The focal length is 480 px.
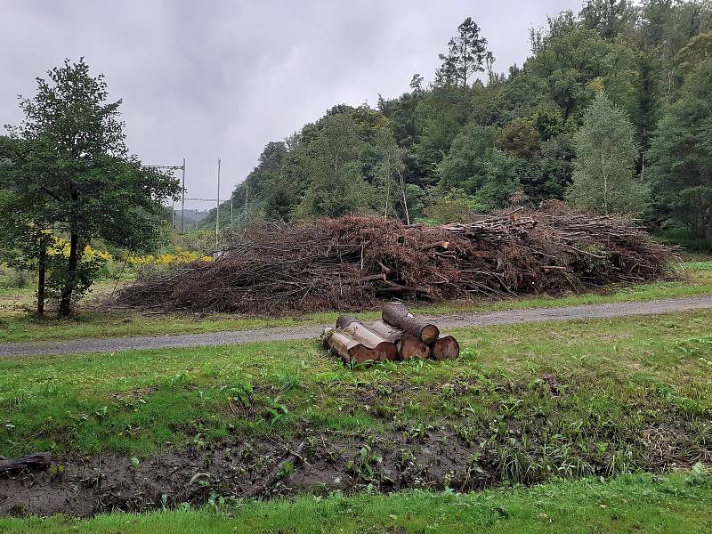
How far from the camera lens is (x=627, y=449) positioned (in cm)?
577

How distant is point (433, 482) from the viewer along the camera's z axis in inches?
208

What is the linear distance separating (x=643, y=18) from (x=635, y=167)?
4791 centimetres

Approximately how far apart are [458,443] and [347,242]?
11.1 meters

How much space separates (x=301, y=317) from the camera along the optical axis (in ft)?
44.4

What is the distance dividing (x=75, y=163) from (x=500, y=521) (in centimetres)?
1334

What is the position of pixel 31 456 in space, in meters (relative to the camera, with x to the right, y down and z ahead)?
(-3.46, 2.02, 5.13)

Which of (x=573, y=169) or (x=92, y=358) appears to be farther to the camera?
(x=573, y=169)

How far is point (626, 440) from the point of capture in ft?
19.7

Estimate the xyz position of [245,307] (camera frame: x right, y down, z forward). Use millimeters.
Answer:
(-3383, 1236, 14672)

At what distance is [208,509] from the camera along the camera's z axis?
450 cm

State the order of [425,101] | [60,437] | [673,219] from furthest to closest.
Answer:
1. [425,101]
2. [673,219]
3. [60,437]

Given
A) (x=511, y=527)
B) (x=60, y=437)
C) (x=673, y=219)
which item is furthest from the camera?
(x=673, y=219)

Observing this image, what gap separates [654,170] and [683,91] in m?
5.85

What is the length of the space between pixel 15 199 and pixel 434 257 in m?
12.6

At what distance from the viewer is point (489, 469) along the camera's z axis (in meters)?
5.58

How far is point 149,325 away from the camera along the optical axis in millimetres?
12883

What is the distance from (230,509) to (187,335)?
7492 mm

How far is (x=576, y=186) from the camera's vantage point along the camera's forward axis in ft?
103

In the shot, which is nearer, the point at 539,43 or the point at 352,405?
the point at 352,405

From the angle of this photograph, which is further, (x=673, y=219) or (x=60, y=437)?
(x=673, y=219)

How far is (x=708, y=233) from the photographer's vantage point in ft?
106

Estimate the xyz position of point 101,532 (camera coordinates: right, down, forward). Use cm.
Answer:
(-212, 220, 399)
